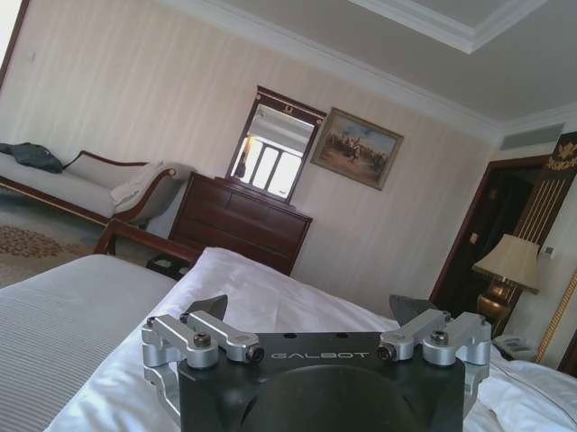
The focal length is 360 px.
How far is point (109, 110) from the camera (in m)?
3.516
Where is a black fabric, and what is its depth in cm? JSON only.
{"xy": [31, 155], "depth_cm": 304.7}
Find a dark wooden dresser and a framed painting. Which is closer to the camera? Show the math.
Dark wooden dresser: at (225, 215), depth ~ 321.6 cm
Framed painting: at (357, 148), depth ~ 367.1 cm
Comparison: 321.6 < 367.1
Closer to the camera: dark wooden dresser
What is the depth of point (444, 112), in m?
3.692
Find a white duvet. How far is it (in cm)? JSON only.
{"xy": [267, 301], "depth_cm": 127.0}
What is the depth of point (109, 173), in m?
3.448
